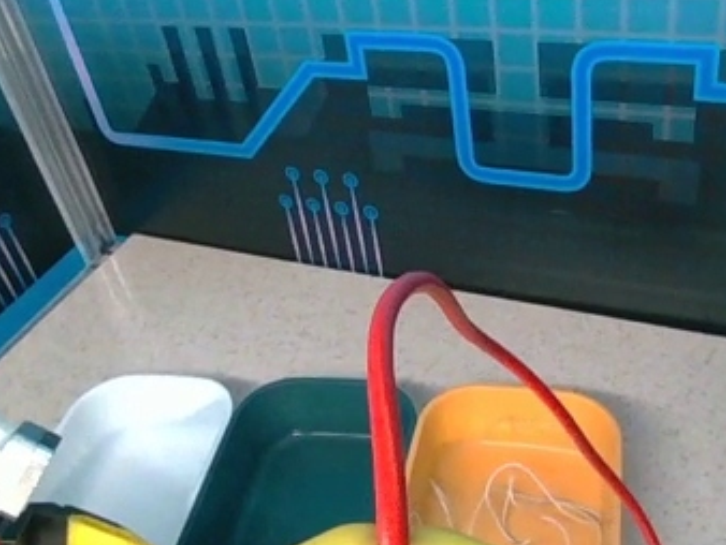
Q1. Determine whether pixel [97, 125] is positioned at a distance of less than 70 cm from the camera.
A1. no

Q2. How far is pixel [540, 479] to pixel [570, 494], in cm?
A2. Approximately 2.8 cm.

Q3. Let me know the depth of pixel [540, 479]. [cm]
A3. Looks like 70.5 cm.

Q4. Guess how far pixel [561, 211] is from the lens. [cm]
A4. I'd say 81.1 cm.

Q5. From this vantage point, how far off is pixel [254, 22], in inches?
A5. Maybe 32.9 in.

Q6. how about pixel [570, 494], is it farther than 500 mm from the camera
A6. yes

